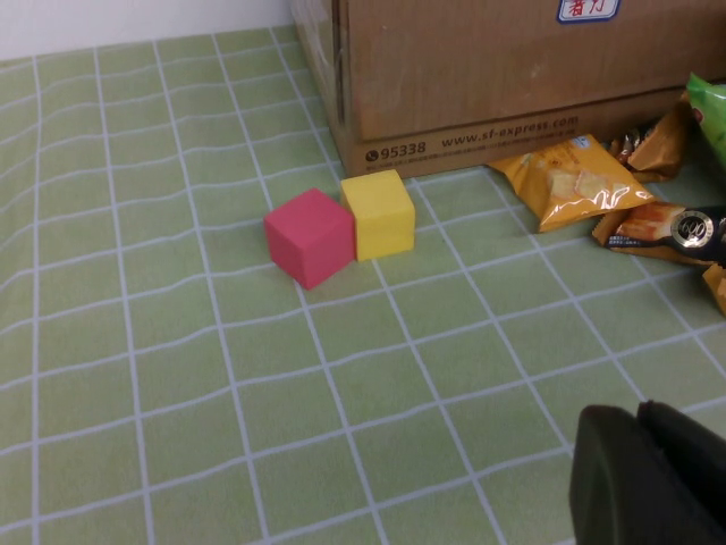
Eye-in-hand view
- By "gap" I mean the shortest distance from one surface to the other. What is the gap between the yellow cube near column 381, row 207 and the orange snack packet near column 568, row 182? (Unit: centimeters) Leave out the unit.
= 8
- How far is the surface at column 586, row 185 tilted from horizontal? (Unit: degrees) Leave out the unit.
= 13
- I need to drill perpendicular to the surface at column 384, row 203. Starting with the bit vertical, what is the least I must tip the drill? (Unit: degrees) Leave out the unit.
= 3
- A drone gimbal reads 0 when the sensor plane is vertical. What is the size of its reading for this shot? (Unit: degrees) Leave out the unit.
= 47
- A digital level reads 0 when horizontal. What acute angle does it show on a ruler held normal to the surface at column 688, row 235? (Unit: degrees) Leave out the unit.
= 67
